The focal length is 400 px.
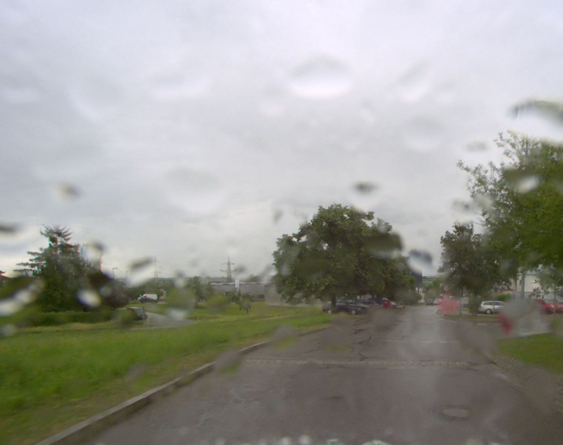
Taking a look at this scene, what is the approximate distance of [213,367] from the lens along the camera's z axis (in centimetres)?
885

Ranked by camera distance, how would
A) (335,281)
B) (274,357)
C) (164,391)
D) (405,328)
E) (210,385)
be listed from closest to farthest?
(164,391) → (210,385) → (274,357) → (405,328) → (335,281)

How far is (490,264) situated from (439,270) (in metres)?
4.65

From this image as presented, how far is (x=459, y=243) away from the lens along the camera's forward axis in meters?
27.9

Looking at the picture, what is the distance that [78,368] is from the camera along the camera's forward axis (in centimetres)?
751

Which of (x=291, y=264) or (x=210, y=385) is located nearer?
(x=210, y=385)

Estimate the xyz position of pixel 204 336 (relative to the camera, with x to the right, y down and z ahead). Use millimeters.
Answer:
(-2236, 3359, 12154)

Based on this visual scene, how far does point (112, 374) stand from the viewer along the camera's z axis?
24.4ft

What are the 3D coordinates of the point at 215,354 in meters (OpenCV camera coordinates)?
(-1.61, 3.25, 10.06)

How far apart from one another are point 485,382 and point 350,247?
2693cm

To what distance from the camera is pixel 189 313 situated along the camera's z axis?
250ft

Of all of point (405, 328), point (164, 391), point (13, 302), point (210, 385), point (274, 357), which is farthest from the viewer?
point (13, 302)

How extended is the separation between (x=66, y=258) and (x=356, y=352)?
203ft

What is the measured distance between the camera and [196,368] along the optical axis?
8.04 m

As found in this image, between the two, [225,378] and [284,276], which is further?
[284,276]

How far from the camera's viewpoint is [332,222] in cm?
3080

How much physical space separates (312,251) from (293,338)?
15950mm

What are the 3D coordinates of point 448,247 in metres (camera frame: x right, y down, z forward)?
(12.74, 1.73, 29.17)

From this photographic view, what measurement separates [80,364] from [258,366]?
3.42 meters

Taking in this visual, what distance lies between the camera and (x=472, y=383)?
6736 millimetres

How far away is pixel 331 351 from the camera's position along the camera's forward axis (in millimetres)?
11584

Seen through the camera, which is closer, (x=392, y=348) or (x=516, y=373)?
(x=516, y=373)

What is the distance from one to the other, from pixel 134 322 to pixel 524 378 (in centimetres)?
5823
